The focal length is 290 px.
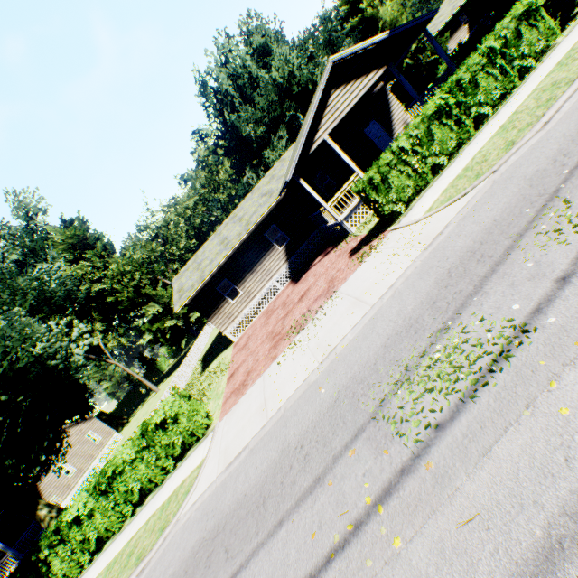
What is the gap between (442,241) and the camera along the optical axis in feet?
24.0

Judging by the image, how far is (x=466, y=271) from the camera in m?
5.72

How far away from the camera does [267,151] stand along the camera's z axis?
47719mm

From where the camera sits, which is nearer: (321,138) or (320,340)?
(320,340)

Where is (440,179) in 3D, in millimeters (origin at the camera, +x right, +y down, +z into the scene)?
(5476, -3972, 10461)

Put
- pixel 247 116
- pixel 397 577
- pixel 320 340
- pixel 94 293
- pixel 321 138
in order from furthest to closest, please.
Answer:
pixel 247 116
pixel 94 293
pixel 321 138
pixel 320 340
pixel 397 577

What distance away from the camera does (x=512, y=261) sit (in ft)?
16.2

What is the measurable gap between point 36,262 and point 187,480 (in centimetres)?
5274

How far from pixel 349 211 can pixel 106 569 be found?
56.5 ft

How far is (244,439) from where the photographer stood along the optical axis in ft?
27.1

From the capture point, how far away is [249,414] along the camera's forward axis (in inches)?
360

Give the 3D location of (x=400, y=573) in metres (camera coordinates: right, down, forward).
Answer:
(1.18, 3.02, 3.06)

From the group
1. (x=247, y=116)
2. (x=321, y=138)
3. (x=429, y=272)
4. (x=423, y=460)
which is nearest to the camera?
(x=423, y=460)

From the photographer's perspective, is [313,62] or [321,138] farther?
[313,62]

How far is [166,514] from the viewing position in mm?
8703

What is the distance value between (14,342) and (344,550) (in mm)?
10886

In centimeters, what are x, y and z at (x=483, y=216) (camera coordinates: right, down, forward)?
(447, -167, 663)

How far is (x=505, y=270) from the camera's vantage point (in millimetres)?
4918

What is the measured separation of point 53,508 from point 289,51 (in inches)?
2253

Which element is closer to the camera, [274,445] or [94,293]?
[274,445]

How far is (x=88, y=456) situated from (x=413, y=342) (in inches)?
1528

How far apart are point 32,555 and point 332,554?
46.1 ft

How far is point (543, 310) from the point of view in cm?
388
